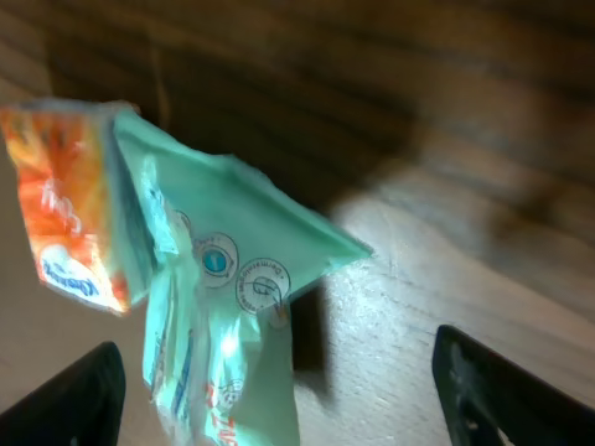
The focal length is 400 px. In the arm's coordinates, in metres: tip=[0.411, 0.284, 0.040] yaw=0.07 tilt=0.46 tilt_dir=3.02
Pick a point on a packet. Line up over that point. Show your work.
Packet: at (265, 247)
Going straight down, the gripper lands at: (330, 279)
Gap right in the image ≈ -0.006 m
Gap up in the image ≈ 0.025 m
Image right, in the arm's axes = (cos(yaw), sin(yaw)) = (cos(0.07), sin(0.07)) = (0.998, 0.070)
Image up, in the arm's axes = (-sin(yaw), cos(yaw)) = (-0.070, 0.998)
Move = gap right × image right + gap up × image up = -0.006 × (0.998, 0.070) + 0.025 × (-0.070, 0.998) = (-0.008, 0.025) m
Goal = tip + move = (0.411, 0.284) + (-0.008, 0.025) = (0.403, 0.309) m
Distance to move = √((-0.008)² + 0.025²) = 0.026 m
Lined up before the move (within 0.02 m)? 0.026 ≥ 0.02, so no
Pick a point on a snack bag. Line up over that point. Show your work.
Snack bag: at (92, 248)
Going straight down, the gripper lands at: (330, 279)
Gap right in the image ≈ -0.071 m
Gap up in the image ≈ 0.011 m
Image right, in the arm's axes = (cos(yaw), sin(yaw)) = (cos(0.07), sin(0.07)) = (0.998, 0.070)
Image up, in the arm's axes = (-sin(yaw), cos(yaw)) = (-0.070, 0.998)
Move = gap right × image right + gap up × image up = -0.071 × (0.998, 0.070) + 0.011 × (-0.070, 0.998) = (-0.072, 0.006) m
Goal = tip + move = (0.411, 0.284) + (-0.072, 0.006) = (0.339, 0.290) m
Distance to move = √((-0.072)² + 0.006²) = 0.072 m
Lined up before the move (within 0.02 m)? 0.072 ≥ 0.02, so no
